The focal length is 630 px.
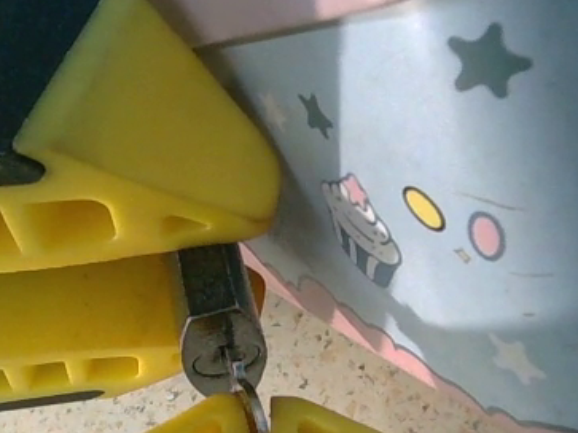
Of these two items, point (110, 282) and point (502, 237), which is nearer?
point (502, 237)

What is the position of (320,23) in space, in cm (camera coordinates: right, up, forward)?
(0.3, 2.0, 6.4)

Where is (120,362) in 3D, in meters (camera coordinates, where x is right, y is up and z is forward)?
(-0.033, -0.028, 0.120)

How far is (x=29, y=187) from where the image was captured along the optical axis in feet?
0.24

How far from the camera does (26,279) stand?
0.12 metres

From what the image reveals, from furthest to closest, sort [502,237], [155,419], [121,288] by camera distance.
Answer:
1. [155,419]
2. [121,288]
3. [502,237]

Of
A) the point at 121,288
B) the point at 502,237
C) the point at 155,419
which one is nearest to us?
the point at 502,237

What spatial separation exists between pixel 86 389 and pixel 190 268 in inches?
1.88

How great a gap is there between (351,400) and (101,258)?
0.389 feet

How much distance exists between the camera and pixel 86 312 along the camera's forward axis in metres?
0.11

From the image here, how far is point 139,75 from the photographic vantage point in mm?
82

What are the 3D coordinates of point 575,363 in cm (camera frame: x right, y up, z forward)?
(3.1, -1.6, 6.8)

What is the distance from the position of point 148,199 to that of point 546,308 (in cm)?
4.8

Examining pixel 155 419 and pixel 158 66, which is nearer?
pixel 158 66

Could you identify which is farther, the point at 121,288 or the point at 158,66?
the point at 121,288

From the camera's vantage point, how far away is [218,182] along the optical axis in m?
0.09

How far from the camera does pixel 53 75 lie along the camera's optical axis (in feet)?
0.24

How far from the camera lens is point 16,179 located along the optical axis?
70 mm

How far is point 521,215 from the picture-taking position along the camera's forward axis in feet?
0.20

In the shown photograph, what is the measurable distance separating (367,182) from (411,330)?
0.03 m

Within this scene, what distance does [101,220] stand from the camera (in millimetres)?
84

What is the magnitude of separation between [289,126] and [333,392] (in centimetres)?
12.4

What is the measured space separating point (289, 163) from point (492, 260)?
36 mm
